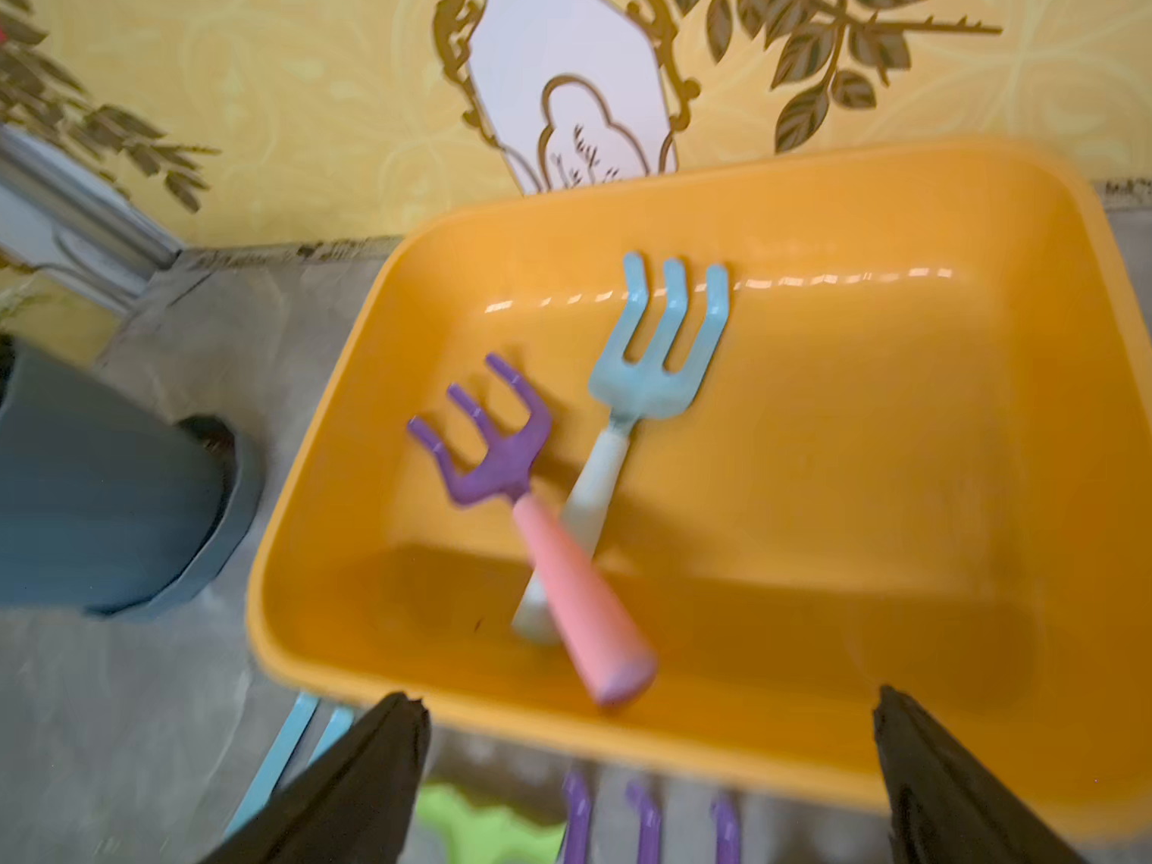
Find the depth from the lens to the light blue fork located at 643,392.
0.286 metres
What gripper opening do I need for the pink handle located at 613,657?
0.023 metres
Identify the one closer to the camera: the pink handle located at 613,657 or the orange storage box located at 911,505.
The pink handle
